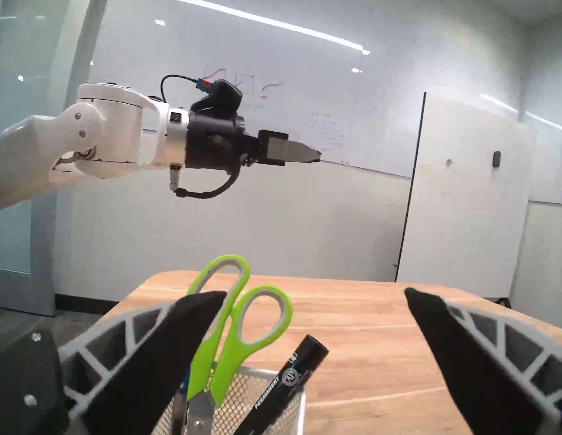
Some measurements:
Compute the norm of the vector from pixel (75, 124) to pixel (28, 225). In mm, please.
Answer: 2009 mm.
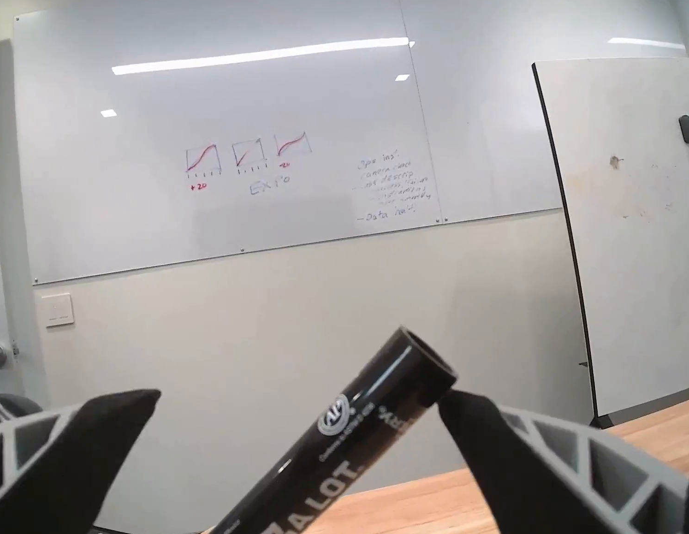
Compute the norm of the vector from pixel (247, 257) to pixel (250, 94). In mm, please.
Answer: 703 mm.
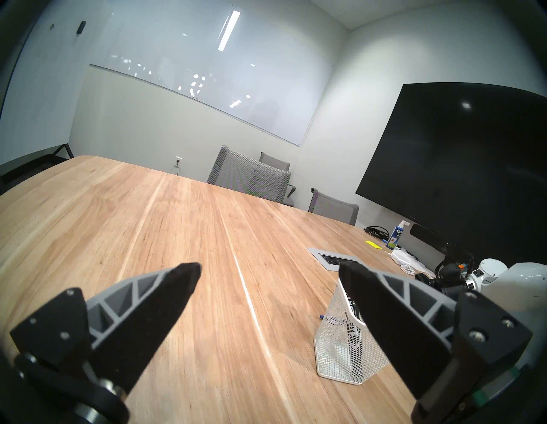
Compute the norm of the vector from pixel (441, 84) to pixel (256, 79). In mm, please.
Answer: 1939 mm.
